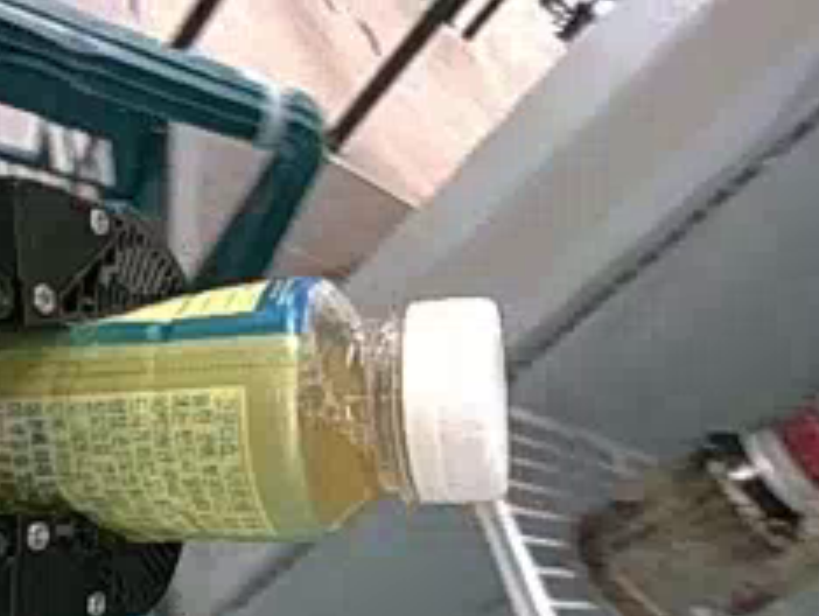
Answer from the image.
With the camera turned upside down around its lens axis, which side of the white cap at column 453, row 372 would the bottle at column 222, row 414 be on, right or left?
Right
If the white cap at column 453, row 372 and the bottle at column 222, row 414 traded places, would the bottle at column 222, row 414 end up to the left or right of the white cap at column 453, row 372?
Right
